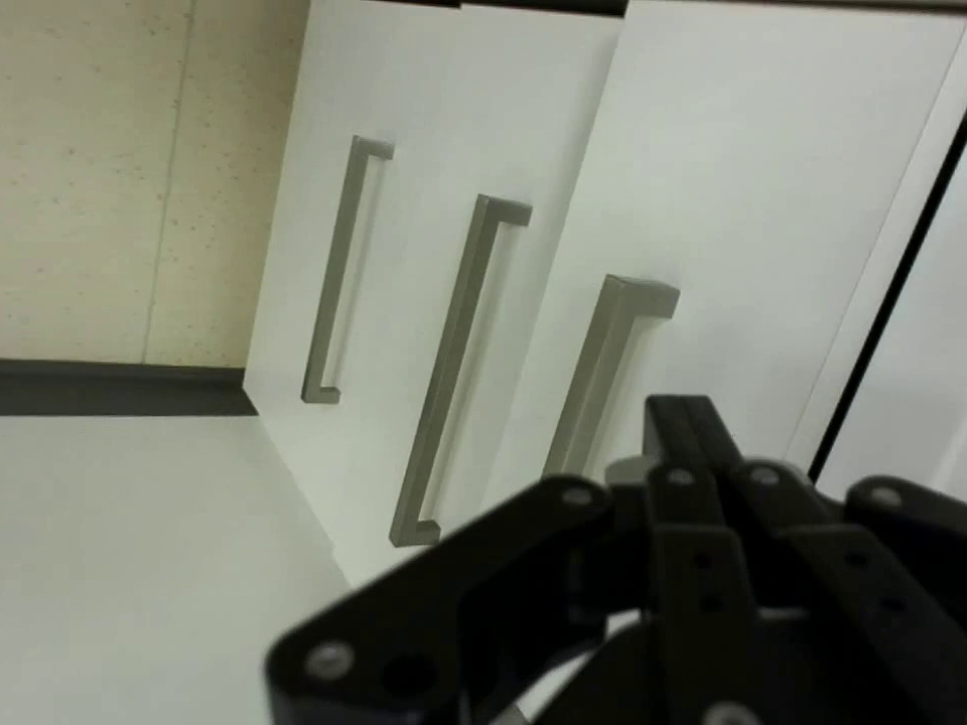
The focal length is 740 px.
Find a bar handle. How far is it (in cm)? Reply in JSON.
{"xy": [499, 212], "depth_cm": 44.3}
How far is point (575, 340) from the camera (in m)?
0.36
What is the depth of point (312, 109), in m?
0.81
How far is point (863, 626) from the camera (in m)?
0.09
